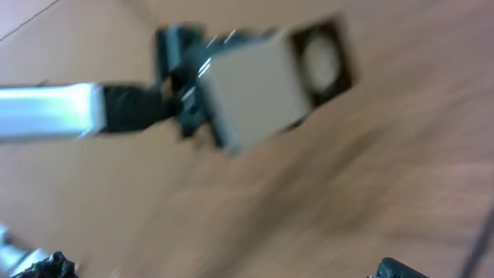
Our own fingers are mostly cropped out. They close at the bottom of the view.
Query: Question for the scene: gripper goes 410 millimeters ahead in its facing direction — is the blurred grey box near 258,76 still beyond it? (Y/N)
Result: N.
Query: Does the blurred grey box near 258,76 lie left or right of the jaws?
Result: It's right for the blurred grey box near 258,76.
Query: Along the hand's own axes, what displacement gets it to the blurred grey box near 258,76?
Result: The gripper should go 23 millimeters to the right, 31 millimeters up and 172 millimeters forward.
